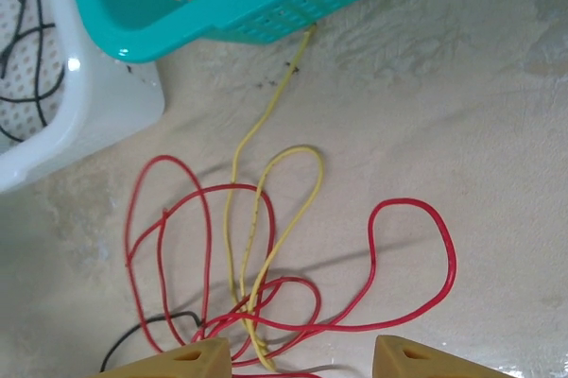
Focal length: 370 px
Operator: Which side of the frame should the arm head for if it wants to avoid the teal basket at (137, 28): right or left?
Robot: right
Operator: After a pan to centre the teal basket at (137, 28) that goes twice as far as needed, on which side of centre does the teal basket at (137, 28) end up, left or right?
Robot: right
